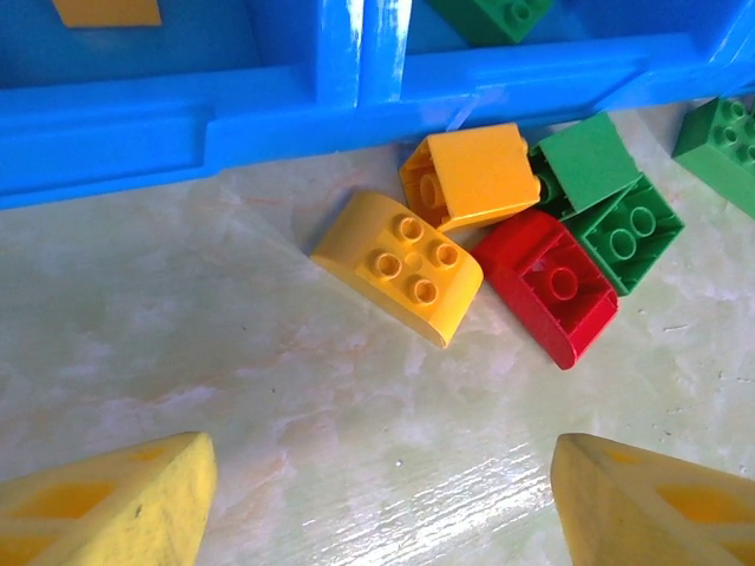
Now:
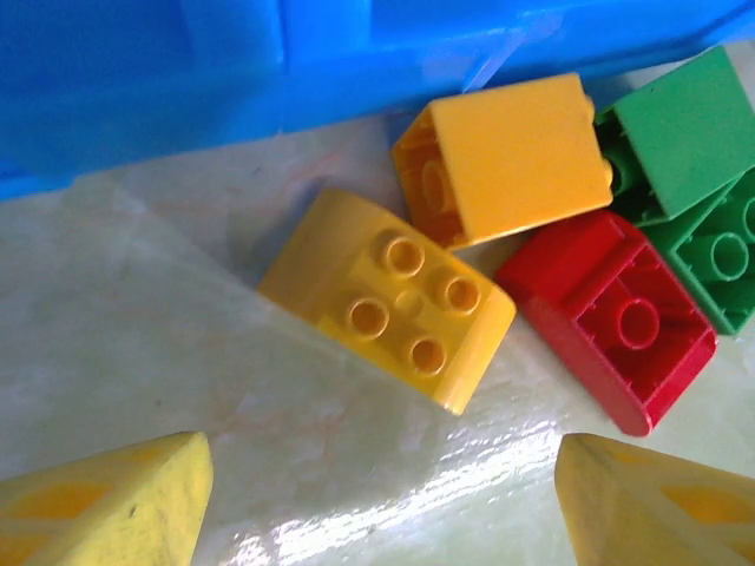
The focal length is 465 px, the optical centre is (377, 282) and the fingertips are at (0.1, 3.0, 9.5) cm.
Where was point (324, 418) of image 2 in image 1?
[353, 347]
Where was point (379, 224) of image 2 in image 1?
[395, 210]
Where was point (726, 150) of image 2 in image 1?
[612, 173]
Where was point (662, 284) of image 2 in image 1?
[578, 259]
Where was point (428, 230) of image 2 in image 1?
[425, 218]
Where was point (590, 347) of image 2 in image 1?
[531, 294]
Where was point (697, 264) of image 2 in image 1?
[601, 247]
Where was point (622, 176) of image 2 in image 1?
[549, 189]
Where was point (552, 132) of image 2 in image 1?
[501, 157]
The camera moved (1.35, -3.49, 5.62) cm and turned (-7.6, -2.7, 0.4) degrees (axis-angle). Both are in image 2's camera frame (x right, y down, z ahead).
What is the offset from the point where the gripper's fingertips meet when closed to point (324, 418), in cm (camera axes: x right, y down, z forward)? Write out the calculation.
In image 1: (353, 347)
Lens distortion: small
Corrected for the turn = (353, 347) rotated by (7.6, 2.7, -0.4) degrees = (375, 285)
Shift in y = 285 - 418 = -133 px
Pixels from centre = 285 - 282 = 3 px
Depth = (focal length * move down - pixels from centre * move ahead) / shift = (465 * (-3.49) - 3 * 5.62) / (-133) = (-1622.85 - 16.86) / (-133) = -1639.71 / (-133) = 12.3 cm
Right of the camera = (x - centre x) * depth / focal length = (324 - 377) * 12.3 / 465 = -1.4 cm
Down from the camera = (y - centre y) * depth / focal length = (418 - 282) * 12.3 / 465 = 3.6 cm
Offset = (right, down, depth) - fingertips = (-1.4, 3.6, 12.3) - (0.1, 3.0, 9.5) = (-1.5, 0.6, 2.8) cm
Would closing now pinch that exact spot? no
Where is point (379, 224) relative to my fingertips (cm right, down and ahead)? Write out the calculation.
In image 1: (395, 210)
Lens distortion: small
Corrected for the turn = (395, 210) rotated by (7.6, 2.7, -0.4) degrees = (417, 145)
Shift in y = 145 - 224 = -79 px
Pixels from centre = 145 - 282 = -137 px
Depth = (focal length * move down - pixels from centre * move ahead) / shift = (465 * (-3.49) - (-137) * 5.62) / (-79) = (-1622.85 - (-769.94)) / (-79) = -852.91 / (-79) = 10.8 cm
Right of the camera = (x - centre x) * depth / focal length = (379 - 377) * 10.8 / 465 = 0.0 cm
Down from the camera = (y - centre y) * depth / focal length = (224 - 282) * 10.8 / 465 = -1.3 cm
Offset = (right, down, depth) - fingertips = (0.0, -1.3, 10.8) - (0.1, 3.0, 9.5) = (-0.1, -4.3, 1.3) cm
Would closing now pinch that exact spot? no
